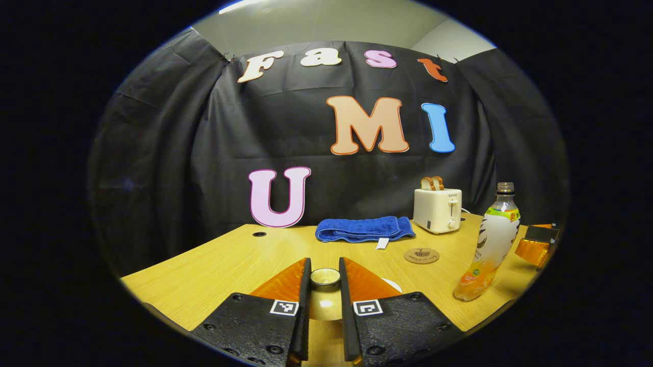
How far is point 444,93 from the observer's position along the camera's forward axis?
0.568 m

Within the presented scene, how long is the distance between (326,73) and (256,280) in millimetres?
1027

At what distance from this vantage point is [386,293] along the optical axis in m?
0.080

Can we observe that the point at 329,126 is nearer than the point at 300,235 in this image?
No

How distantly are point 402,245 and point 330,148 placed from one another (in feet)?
1.732

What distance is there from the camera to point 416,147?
62.9 centimetres

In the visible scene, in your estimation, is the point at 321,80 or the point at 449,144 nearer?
the point at 449,144

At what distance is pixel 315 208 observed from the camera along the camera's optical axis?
730mm

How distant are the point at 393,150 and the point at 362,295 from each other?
2.235 feet

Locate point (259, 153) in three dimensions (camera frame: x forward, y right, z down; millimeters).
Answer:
(763, -335, -187)

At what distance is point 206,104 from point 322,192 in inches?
35.30

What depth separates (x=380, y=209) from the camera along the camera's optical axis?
2.272 feet

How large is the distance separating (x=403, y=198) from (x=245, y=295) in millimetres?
714

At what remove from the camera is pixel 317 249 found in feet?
1.460

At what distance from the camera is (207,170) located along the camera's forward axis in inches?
25.44

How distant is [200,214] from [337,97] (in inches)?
37.12

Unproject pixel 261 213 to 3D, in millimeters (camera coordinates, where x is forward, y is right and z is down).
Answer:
(721, -304, 145)

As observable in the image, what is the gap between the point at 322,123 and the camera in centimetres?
71.0

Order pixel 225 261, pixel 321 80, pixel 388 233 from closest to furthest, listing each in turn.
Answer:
pixel 225 261, pixel 388 233, pixel 321 80

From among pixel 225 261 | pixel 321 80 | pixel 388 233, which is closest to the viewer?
pixel 225 261

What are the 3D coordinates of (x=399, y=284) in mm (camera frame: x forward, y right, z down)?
(222, 133, 201)

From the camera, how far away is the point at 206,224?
64.4 cm

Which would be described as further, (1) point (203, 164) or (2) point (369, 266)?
(1) point (203, 164)
